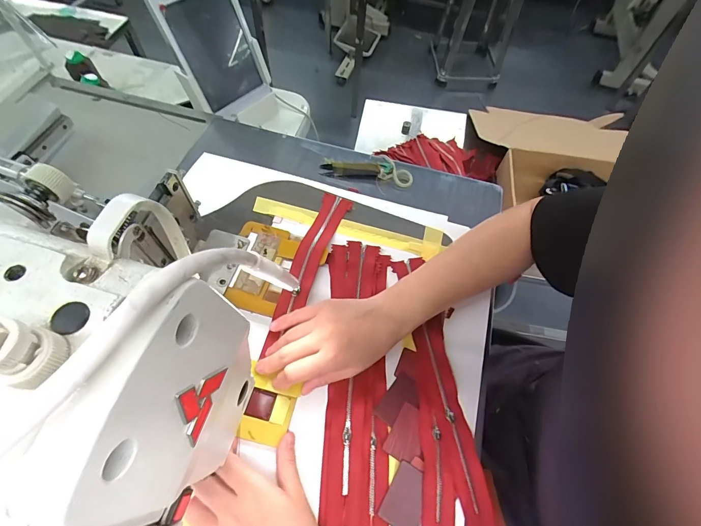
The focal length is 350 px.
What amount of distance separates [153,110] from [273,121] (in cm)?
23.8

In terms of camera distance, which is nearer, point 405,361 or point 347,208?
point 405,361

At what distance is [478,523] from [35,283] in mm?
380

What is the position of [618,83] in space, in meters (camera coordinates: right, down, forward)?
(1.382, -0.924, 1.827)

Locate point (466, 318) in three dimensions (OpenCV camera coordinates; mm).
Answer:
(136, 65, 417)

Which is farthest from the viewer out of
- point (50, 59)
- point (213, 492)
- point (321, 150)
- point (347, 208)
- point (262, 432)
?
point (50, 59)

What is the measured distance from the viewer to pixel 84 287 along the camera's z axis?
136 mm

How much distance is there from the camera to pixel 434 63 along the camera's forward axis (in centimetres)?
223.4

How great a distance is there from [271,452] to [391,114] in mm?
989

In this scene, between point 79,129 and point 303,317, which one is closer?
point 303,317

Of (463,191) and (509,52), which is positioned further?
(509,52)

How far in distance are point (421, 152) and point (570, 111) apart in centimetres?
161.0

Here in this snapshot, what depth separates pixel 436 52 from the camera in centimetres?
235.0

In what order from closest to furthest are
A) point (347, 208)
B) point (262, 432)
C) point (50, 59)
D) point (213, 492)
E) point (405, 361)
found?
point (213, 492)
point (262, 432)
point (405, 361)
point (347, 208)
point (50, 59)

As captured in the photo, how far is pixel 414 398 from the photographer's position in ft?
1.206

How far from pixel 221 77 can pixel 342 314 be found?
60.2 centimetres

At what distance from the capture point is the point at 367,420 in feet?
1.163

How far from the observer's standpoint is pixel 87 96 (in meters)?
0.594

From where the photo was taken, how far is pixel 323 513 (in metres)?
0.318

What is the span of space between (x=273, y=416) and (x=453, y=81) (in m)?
2.163

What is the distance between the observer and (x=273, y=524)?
0.276 metres

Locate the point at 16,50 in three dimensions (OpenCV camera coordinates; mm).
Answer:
(-711, -452, 754)

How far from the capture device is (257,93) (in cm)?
74.3
